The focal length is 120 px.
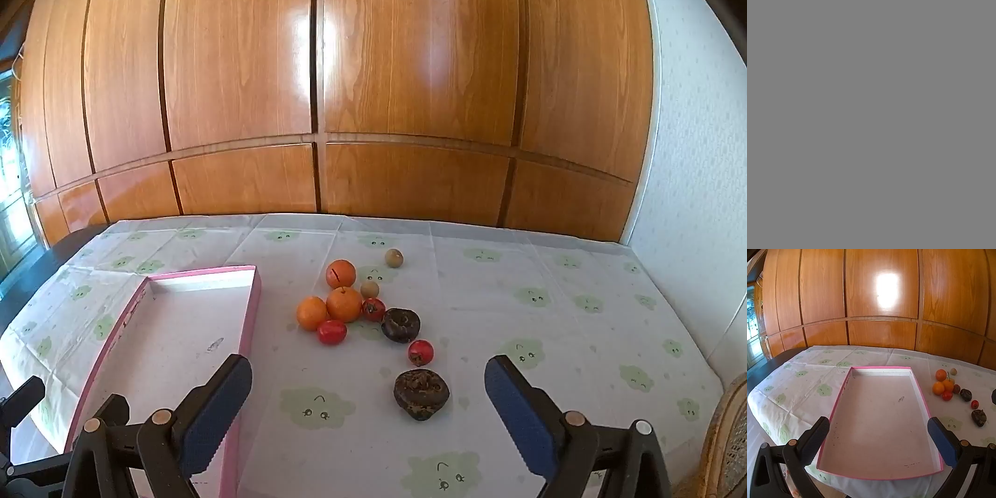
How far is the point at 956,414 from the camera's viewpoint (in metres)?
0.217

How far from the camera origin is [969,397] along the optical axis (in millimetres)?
236

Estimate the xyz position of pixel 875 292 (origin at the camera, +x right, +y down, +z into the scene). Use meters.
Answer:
(0.013, -0.389, 0.470)

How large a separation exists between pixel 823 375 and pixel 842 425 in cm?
22.9

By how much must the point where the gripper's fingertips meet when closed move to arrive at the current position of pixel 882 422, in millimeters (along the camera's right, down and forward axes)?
(15, 52, 90)

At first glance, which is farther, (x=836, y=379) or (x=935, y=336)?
(x=935, y=336)

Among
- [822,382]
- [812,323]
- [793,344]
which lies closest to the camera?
[822,382]

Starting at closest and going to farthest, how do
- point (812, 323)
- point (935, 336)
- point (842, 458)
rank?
point (842, 458) → point (935, 336) → point (812, 323)

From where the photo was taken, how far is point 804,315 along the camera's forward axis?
0.641 metres

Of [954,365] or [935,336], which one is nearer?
[954,365]

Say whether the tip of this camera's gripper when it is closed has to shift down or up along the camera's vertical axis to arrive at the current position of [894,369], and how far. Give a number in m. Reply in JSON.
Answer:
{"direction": "up", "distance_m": 0.059}

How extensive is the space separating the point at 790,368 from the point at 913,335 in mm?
619

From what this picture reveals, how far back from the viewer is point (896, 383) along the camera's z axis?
1.057ft

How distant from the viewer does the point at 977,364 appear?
1.480 ft

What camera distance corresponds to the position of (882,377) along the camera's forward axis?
34.6cm

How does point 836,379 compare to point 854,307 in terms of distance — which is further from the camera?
point 854,307

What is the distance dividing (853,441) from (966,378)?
443 mm

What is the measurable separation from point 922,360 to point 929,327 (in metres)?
0.179

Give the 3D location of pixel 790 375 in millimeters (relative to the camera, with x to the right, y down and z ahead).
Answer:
(-345, 2, 411)

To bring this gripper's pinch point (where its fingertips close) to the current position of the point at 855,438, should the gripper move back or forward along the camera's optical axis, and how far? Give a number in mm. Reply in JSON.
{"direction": "forward", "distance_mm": 62}

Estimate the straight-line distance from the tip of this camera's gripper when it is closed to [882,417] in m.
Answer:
0.111

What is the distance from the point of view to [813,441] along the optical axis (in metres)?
0.069

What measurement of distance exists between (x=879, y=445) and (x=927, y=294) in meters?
0.579

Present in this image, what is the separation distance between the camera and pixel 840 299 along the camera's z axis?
532 mm

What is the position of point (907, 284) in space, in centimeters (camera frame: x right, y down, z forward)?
(15.6, -40.7, 40.3)

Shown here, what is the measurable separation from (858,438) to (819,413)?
11.6cm

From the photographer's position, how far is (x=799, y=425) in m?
0.209
